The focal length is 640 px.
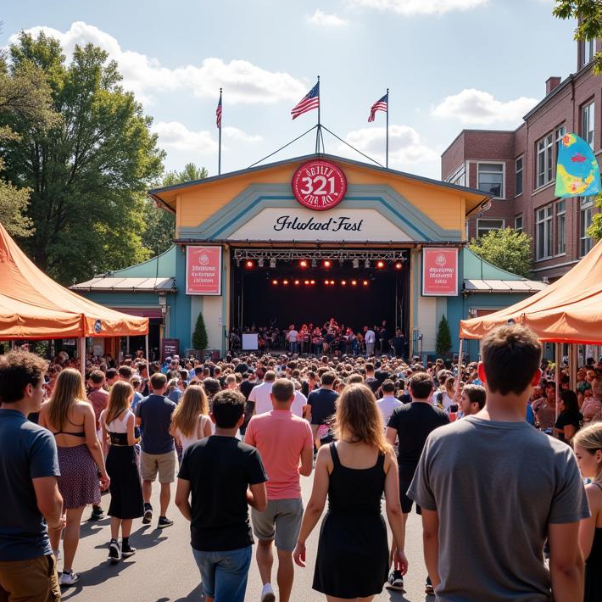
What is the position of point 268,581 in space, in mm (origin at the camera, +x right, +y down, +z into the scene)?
(-276, 2363, 5263)

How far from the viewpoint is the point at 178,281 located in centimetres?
2883

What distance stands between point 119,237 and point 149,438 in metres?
32.3

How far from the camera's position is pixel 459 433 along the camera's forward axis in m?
2.25

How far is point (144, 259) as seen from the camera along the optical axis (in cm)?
4432

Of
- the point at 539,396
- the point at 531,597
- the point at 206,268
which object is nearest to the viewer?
the point at 531,597

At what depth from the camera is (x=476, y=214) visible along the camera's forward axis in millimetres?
31041

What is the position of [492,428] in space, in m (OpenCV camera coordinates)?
(0.67, 0.45, 2.21)

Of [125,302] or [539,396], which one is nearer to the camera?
[539,396]

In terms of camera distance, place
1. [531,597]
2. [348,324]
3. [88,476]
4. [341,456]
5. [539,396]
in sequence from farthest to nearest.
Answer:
[348,324] → [539,396] → [88,476] → [341,456] → [531,597]

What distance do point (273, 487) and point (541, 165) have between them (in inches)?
1409

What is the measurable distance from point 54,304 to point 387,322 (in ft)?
84.0

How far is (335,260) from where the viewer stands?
1244 inches

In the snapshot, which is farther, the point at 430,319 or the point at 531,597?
the point at 430,319

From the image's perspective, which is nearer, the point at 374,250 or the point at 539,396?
the point at 539,396

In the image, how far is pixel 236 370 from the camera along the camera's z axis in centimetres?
1338

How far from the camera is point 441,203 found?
28752mm

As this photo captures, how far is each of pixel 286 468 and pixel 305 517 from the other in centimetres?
125

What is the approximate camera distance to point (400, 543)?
13.2 ft

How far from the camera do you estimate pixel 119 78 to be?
131 ft

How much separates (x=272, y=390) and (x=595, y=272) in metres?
8.51

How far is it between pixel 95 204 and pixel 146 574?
109 feet

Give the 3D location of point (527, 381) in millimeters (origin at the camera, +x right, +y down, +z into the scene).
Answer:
(815, 291, 2258)
